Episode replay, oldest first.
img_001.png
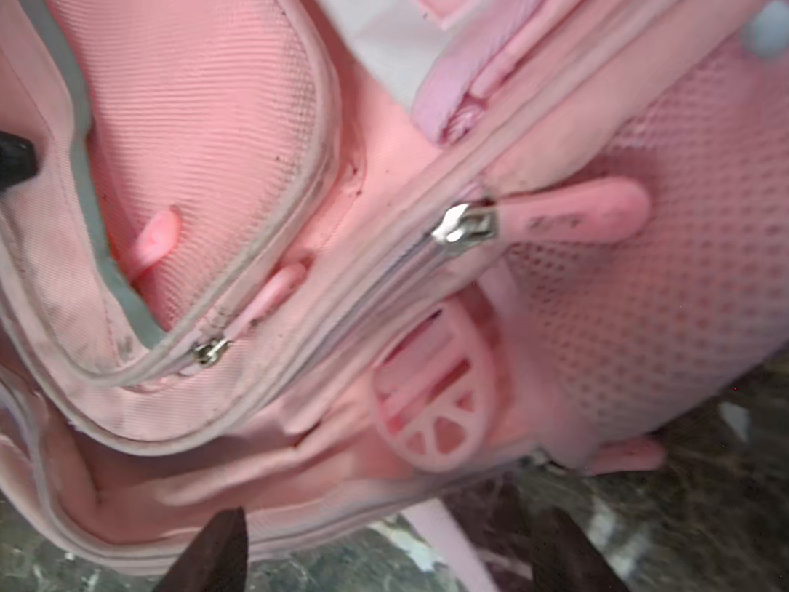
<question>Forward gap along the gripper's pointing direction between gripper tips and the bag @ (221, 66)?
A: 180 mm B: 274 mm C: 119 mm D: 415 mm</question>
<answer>C</answer>
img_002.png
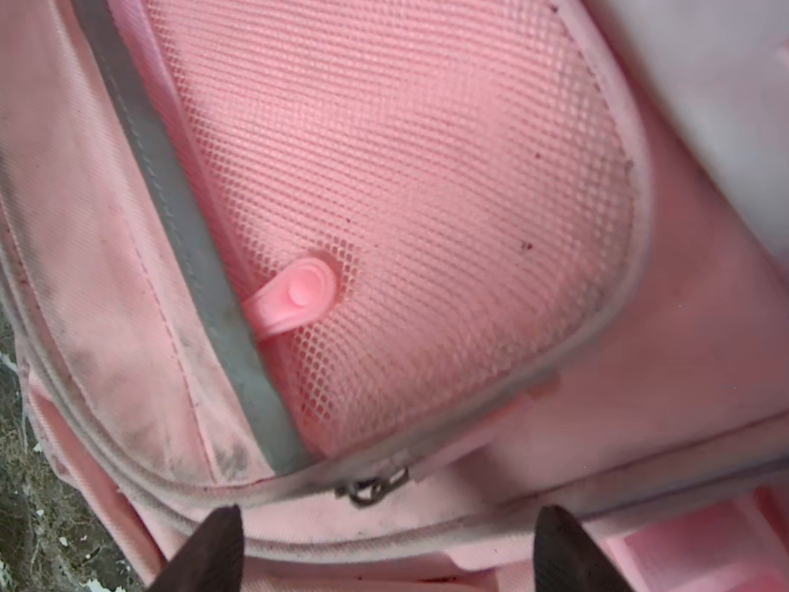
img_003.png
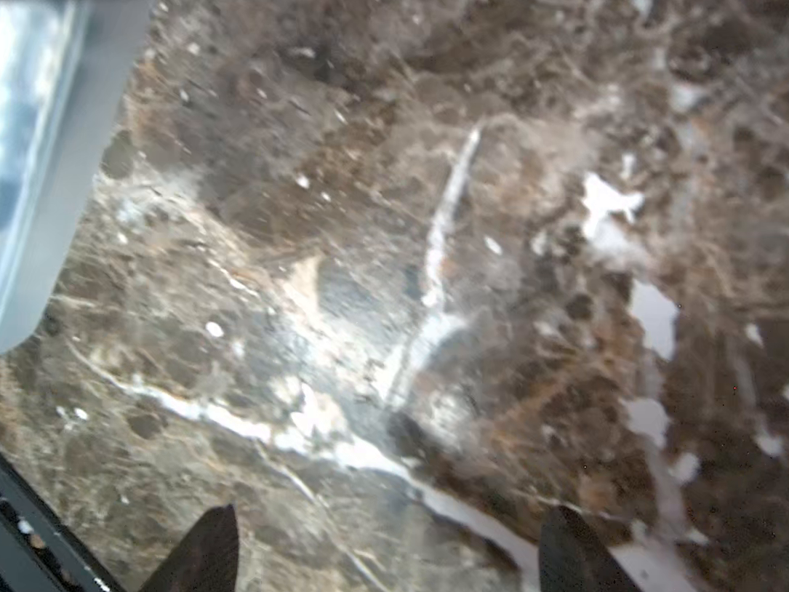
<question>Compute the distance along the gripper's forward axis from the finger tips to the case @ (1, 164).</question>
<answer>11 mm</answer>
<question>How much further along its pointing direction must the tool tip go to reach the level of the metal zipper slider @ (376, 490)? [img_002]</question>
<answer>16 mm</answer>
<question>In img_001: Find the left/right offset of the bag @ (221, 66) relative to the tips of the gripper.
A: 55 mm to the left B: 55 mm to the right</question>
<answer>A</answer>
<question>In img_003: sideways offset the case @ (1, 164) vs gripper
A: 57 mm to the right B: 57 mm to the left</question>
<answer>B</answer>
